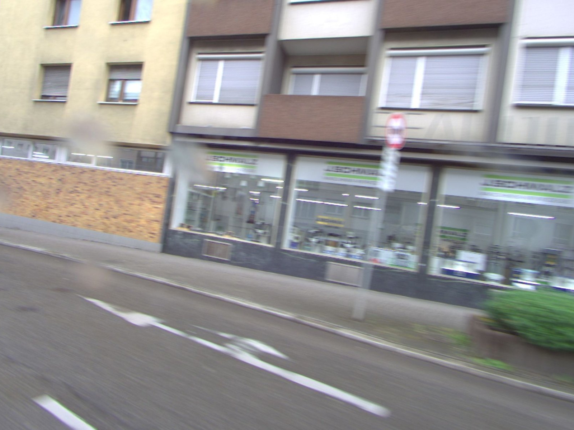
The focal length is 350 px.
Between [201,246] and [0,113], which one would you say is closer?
[201,246]

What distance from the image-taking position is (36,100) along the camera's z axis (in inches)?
521

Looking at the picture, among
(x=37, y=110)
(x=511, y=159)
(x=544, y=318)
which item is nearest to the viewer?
(x=544, y=318)

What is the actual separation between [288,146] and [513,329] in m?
6.76

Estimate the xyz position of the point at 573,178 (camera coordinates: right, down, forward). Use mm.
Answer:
(6513, -795, 8424)

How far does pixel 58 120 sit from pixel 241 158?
739 centimetres

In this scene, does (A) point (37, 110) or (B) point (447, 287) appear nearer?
(B) point (447, 287)

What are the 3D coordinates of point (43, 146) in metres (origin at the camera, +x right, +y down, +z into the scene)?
(-10.09, -2.76, 14.25)

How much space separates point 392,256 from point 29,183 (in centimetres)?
1378

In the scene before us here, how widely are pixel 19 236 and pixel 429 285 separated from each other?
512 inches

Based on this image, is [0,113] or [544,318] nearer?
[544,318]

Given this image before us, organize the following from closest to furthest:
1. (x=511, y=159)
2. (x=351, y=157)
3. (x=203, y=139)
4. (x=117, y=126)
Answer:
(x=511, y=159) < (x=351, y=157) < (x=203, y=139) < (x=117, y=126)

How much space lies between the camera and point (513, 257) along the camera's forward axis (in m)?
14.4

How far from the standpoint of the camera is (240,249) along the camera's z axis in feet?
34.6

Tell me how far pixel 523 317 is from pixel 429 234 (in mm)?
4528

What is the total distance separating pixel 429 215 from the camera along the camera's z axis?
361 inches

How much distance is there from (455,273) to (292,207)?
4604 millimetres

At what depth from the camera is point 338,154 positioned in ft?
32.5

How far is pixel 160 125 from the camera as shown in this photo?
37.3ft

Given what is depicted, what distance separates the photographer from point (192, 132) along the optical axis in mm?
10795

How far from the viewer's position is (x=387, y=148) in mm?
5914

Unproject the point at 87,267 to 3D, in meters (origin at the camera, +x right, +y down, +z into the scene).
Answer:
(-4.73, 1.19, 8.13)

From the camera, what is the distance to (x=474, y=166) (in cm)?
899
